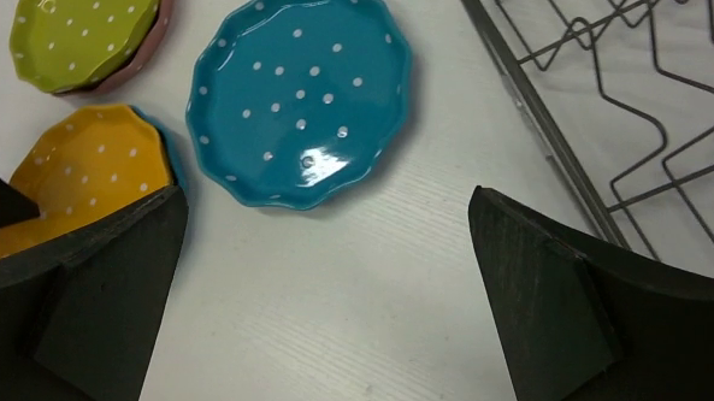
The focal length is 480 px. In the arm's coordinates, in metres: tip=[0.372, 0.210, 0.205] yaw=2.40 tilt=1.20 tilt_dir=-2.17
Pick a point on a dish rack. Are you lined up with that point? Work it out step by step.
Dish rack: at (570, 36)
Going straight down, the gripper lands at: (431, 246)
Offset right in the image ~ 0.108 m
Offset up in the image ~ 0.138 m
Image right, in the arm's axes = (cos(yaw), sin(yaw)) = (cos(2.40), sin(2.40)) = (-0.737, 0.675)
Image up, in the arm's axes = (-sin(yaw), cos(yaw)) = (-0.675, -0.737)
Move = offset right * image right + offset up * image up = 0.108 * (-0.737, 0.675) + 0.138 * (-0.675, -0.737) = (-0.173, -0.029) m
Target = tip + move = (0.372, 0.210) + (-0.173, -0.029) = (0.199, 0.181) m
Distance to move = sqrt((-0.173)**2 + (-0.029)**2) = 0.175 m
Lined up (within 0.02 m)? 0.175 >= 0.02, so no
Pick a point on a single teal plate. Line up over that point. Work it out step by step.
Single teal plate: at (302, 92)
Going straight down, the gripper lands at: (431, 246)
Offset right in the image ~ -0.094 m
Offset up in the image ~ 0.126 m
Image right, in the arm's axes = (cos(yaw), sin(yaw)) = (cos(2.40), sin(2.40)) = (-0.737, 0.675)
Image up, in the arm's axes = (-sin(yaw), cos(yaw)) = (-0.675, -0.737)
Move = offset right * image right + offset up * image up = -0.094 * (-0.737, 0.675) + 0.126 * (-0.675, -0.737) = (-0.016, -0.156) m
Target = tip + move = (0.372, 0.210) + (-0.016, -0.156) = (0.356, 0.054) m
Distance to move = sqrt((-0.016)**2 + (-0.156)**2) = 0.157 m
Lined up already (within 0.02 m)? 0.157 >= 0.02, so no
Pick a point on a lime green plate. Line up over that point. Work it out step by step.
Lime green plate: at (87, 6)
Going straight down, the gripper lands at: (431, 246)
Offset right in the image ~ -0.332 m
Offset up in the image ~ 0.252 m
Image right, in the arm's axes = (cos(yaw), sin(yaw)) = (cos(2.40), sin(2.40)) = (-0.737, 0.675)
Image up, in the arm's axes = (-sin(yaw), cos(yaw)) = (-0.675, -0.737)
Move = offset right * image right + offset up * image up = -0.332 * (-0.737, 0.675) + 0.252 * (-0.675, -0.737) = (0.075, -0.410) m
Target = tip + move = (0.372, 0.210) + (0.075, -0.410) = (0.447, -0.200) m
Distance to move = sqrt(0.075**2 + (-0.410)**2) = 0.417 m
Lined up already (within 0.02 m)? 0.417 >= 0.02, so no
